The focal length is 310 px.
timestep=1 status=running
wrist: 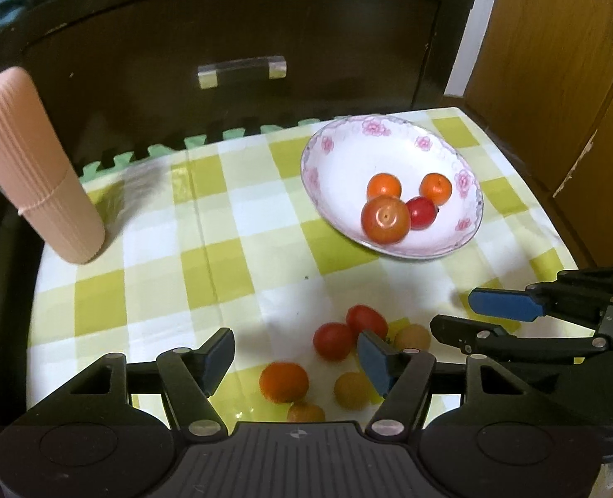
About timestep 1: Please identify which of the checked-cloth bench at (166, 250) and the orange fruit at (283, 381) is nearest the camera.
In the comparison between the checked-cloth bench at (166, 250) and the orange fruit at (283, 381), the closer to the camera is the orange fruit.
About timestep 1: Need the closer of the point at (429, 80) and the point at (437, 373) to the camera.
In the comparison between the point at (429, 80) and the point at (437, 373), the closer to the camera is the point at (437, 373).
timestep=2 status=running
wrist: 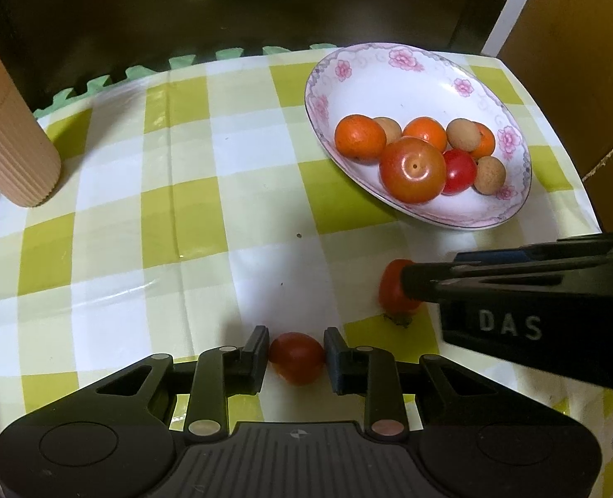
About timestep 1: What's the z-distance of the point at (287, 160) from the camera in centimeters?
The range from the camera to the point at (287, 160) is 32 cm.
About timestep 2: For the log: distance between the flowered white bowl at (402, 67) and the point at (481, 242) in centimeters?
The segment joining the flowered white bowl at (402, 67) and the point at (481, 242) has a length of 17 cm.
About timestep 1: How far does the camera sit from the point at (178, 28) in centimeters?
The camera sees the point at (178, 28) at a depth of 22 cm.
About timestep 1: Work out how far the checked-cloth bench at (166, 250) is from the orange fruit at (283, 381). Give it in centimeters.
Between the checked-cloth bench at (166, 250) and the orange fruit at (283, 381), the distance is 16 cm.
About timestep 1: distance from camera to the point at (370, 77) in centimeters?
By my estimate, the point at (370, 77) is 33 cm from the camera.
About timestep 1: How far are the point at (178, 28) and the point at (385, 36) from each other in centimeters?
As the crow flies, the point at (178, 28) to the point at (385, 36) is 22 cm.
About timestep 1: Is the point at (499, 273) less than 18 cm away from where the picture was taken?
no
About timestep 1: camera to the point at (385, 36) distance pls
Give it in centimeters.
The point at (385, 36) lies at roughly 28 cm from the camera.
